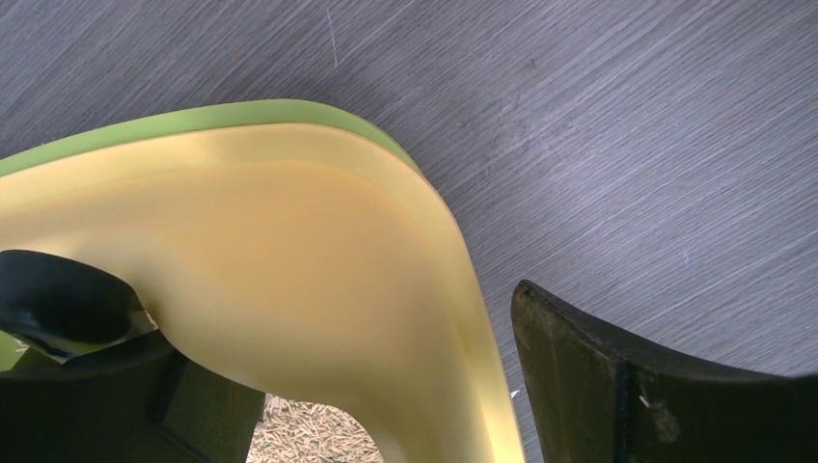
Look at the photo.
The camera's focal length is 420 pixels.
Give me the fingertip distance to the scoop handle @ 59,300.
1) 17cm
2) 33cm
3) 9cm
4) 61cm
3
